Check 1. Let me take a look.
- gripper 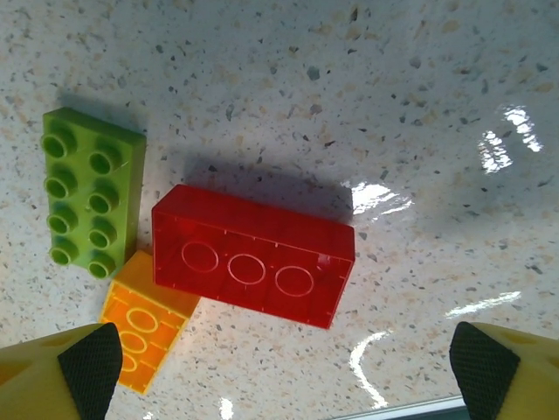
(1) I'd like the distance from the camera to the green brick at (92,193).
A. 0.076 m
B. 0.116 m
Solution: B
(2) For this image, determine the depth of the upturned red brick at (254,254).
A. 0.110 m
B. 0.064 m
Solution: A
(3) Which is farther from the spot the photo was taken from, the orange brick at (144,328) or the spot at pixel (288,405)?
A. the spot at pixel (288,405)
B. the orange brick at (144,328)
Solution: A
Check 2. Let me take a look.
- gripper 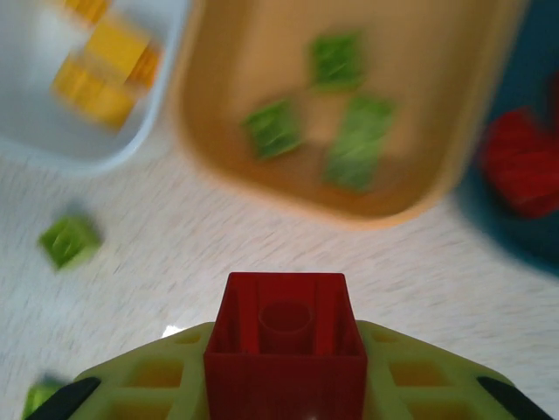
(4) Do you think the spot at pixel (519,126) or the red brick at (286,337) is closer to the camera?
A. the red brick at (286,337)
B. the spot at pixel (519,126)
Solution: A
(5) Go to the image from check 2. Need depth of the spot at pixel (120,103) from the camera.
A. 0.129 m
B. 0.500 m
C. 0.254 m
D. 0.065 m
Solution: C
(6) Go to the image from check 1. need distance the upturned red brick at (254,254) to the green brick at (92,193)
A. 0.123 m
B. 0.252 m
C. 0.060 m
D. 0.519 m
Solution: C
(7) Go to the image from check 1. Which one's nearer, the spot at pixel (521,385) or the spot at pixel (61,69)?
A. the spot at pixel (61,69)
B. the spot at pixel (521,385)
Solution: B
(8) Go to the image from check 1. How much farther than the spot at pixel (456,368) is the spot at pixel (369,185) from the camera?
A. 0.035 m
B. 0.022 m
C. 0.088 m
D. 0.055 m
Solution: B
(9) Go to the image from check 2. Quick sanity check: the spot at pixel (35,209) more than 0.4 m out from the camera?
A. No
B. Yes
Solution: A
